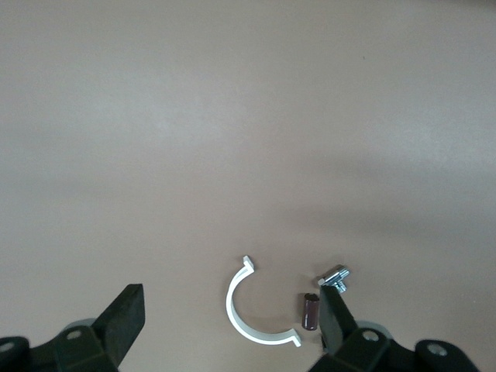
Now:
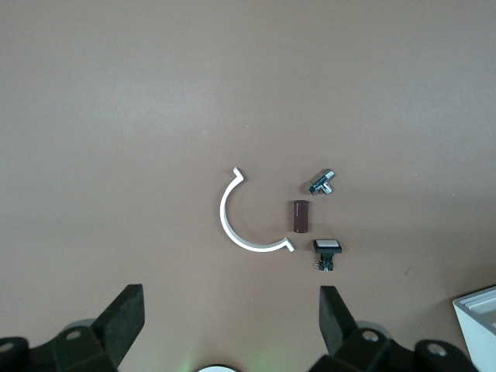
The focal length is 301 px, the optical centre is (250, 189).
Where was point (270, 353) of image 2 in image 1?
out of view
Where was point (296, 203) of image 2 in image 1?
[306, 299]
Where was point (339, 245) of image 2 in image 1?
hidden
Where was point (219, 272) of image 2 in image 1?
[221, 357]
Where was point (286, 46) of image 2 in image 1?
[309, 137]
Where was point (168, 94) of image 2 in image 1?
[181, 176]
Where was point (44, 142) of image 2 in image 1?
[49, 213]
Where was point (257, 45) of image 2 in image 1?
[278, 133]
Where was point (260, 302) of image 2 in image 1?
out of view
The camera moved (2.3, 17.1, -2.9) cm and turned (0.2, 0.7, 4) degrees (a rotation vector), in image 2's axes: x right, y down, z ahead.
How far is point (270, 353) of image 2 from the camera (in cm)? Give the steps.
Match in image 1: out of view, so can't triangulate
Depth by eye ~ 65.5 cm
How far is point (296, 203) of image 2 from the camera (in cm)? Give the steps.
Match in image 1: (306, 299)
Lens distortion: small
Without the rotation = (306, 299) rotated by (-0.2, -0.7, -4) degrees = (310, 296)
Parallax in y = 296 - 203 = 93 px
Pixels from centre = 296 - 189 = 107 px
Depth = (focal length * move down - pixels from centre * move ahead) / parallax = (301 * 17.1 - 107 * (-2.9)) / 93 = (5147.1 - (-310.3)) / 93 = 5457.4 / 93 = 58.7 cm
